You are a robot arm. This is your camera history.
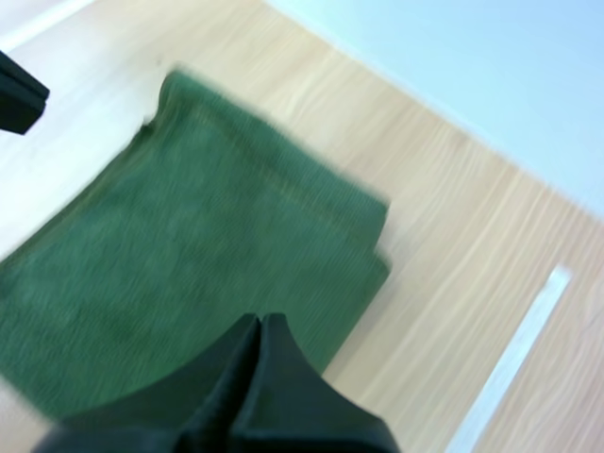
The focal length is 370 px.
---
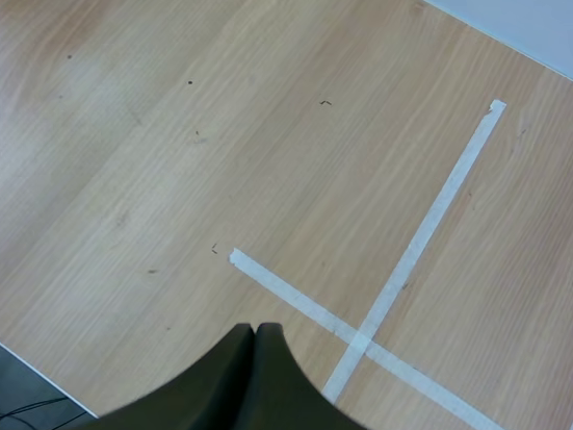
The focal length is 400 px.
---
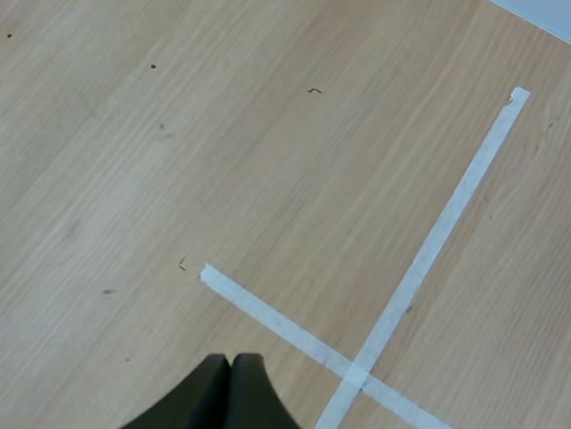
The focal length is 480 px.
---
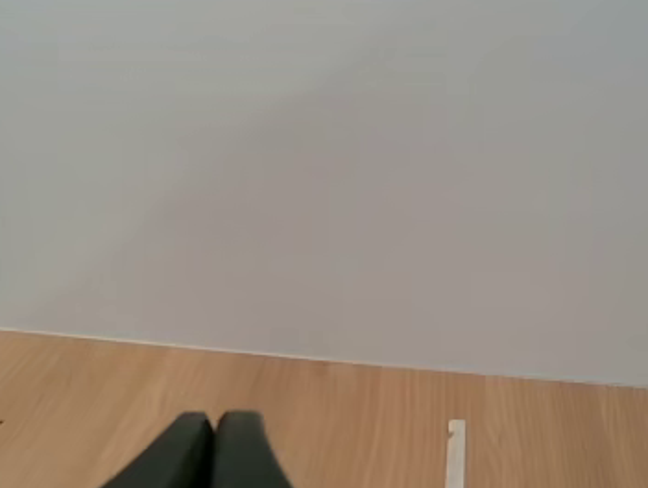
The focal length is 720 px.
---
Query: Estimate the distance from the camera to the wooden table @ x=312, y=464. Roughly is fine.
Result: ~49 cm.
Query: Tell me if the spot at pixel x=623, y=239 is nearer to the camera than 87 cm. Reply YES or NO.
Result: YES.
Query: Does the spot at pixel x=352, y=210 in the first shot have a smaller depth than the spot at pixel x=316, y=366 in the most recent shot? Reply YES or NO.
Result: YES.
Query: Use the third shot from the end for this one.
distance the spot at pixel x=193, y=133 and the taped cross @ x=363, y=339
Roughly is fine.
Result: ~21 cm.
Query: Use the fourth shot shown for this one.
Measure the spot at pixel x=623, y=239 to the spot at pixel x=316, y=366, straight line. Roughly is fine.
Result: ~25 cm.
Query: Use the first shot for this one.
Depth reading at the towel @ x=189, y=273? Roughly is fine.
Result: ~22 cm.
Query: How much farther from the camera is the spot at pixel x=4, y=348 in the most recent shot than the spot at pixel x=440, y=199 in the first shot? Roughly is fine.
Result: 36 cm.
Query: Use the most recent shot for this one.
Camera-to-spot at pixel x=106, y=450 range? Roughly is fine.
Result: ~51 cm.
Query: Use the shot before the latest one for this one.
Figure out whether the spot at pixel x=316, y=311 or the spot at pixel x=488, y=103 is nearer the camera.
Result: The spot at pixel x=316, y=311.
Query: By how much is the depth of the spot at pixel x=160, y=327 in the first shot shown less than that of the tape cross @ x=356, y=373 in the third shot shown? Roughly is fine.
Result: 8 cm.
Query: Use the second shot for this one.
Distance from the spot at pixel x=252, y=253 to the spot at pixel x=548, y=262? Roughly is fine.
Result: ~24 cm.
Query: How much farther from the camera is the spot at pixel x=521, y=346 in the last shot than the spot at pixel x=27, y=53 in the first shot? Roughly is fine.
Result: 26 cm.
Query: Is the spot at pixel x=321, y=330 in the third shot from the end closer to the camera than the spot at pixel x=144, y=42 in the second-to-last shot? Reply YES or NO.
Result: YES.
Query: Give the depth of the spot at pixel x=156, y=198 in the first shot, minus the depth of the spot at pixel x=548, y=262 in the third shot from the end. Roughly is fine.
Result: -7 cm.
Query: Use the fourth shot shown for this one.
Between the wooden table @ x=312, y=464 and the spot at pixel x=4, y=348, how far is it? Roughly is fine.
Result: ~31 cm.
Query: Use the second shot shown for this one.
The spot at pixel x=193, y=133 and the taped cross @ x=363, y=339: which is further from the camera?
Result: The spot at pixel x=193, y=133.
